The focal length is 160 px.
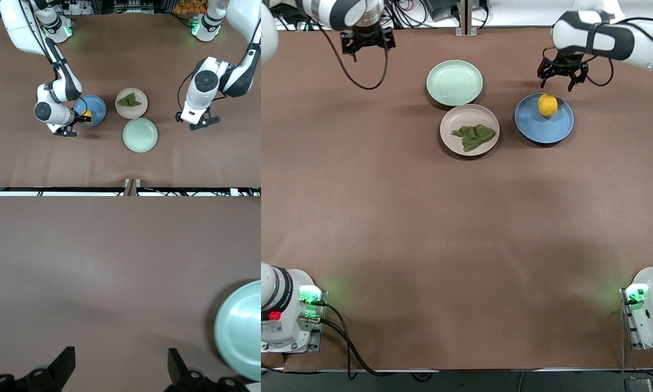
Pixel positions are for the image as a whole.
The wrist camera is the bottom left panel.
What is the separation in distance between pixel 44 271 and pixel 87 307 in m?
0.14

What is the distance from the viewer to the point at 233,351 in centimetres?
32.2

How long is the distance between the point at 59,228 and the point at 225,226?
375 mm

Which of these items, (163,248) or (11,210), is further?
(11,210)

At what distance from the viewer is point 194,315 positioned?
34.2 centimetres

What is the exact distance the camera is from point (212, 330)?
1.106 ft

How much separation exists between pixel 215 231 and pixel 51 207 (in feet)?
1.26

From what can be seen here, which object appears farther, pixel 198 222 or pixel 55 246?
pixel 55 246

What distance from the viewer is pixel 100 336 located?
1.207 ft

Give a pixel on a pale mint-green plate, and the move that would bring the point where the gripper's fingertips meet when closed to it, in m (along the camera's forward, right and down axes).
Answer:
(240,331), offset (0.159, 0.236, 0.011)

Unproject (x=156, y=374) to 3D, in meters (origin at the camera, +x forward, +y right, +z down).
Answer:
(0.353, 0.056, 0.176)

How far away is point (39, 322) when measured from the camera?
38.7 centimetres

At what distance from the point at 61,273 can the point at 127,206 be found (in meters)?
0.22

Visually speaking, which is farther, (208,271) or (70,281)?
(70,281)

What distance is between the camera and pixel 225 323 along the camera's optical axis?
32.3cm

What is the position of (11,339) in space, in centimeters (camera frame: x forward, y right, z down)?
(39.7, -30.5, 11.1)

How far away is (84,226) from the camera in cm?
37.0

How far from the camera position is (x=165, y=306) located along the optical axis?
1.146ft
